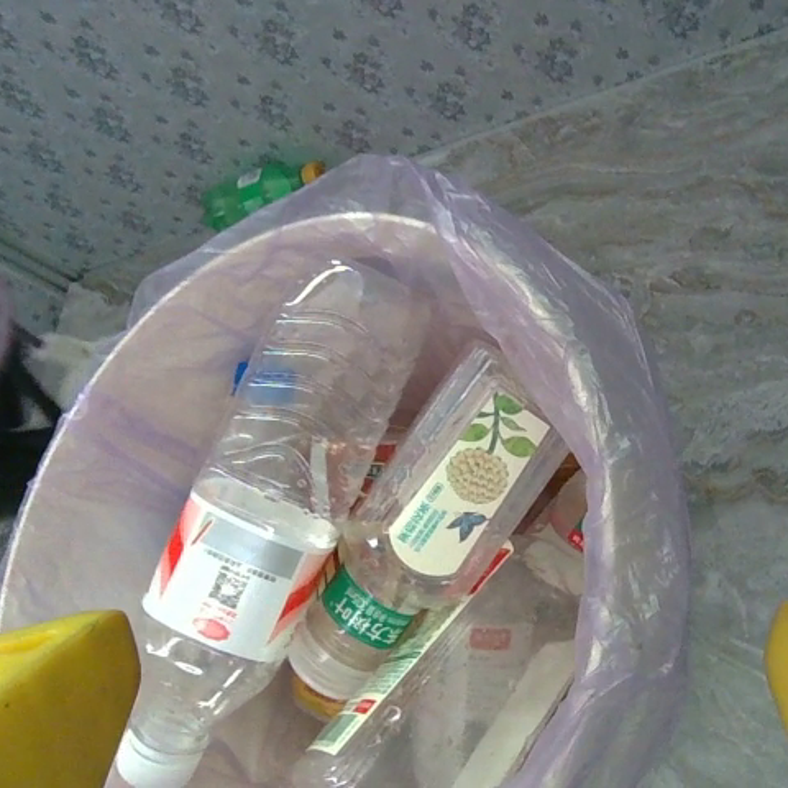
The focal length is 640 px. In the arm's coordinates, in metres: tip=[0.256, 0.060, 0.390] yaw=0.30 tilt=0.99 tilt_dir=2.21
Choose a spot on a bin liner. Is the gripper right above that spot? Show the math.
Bin liner: at (135, 439)
Going straight down, the gripper lands at: (594, 666)
Offset right in the picture ≈ -0.225 m
Offset up in the picture ≈ 0.113 m
Picture right, in the arm's axes = (cos(yaw), sin(yaw)) = (cos(0.30), sin(0.30)) = (0.955, 0.296)
Picture up, in the arm's axes = (-sin(yaw), cos(yaw)) = (-0.296, 0.955)
Move = offset right · picture right + offset up · picture up = -0.225 · (0.955, 0.296) + 0.113 · (-0.296, 0.955) = (-0.248, 0.041) m
New position = tip + move = (0.256, 0.060) + (-0.248, 0.041) = (0.008, 0.101) m
Distance to move = √((-0.248)² + 0.041²) = 0.251 m
Lined up (within 0.02 m)? 0.251 ≥ 0.02, so no
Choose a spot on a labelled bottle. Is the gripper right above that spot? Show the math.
Labelled bottle: at (324, 378)
Going straight down, the gripper lands at: (594, 666)
Offset right in the picture ≈ -0.101 m
Offset up in the picture ≈ 0.112 m
Picture right, in the arm's axes = (cos(yaw), sin(yaw)) = (cos(0.30), sin(0.30)) = (0.955, 0.296)
Picture up, in the arm's axes = (-sin(yaw), cos(yaw)) = (-0.296, 0.955)
Move = offset right · picture right + offset up · picture up = -0.101 · (0.955, 0.296) + 0.112 · (-0.296, 0.955) = (-0.130, 0.077) m
New position = tip + move = (0.256, 0.060) + (-0.130, 0.077) = (0.126, 0.137) m
Distance to move = √((-0.130)² + 0.077²) = 0.151 m
Lined up (within 0.02 m)? 0.151 ≥ 0.02, so no
